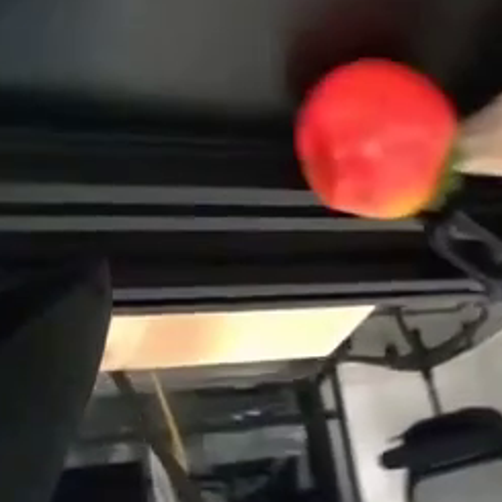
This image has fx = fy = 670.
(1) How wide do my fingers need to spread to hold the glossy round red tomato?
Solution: 3.3 cm
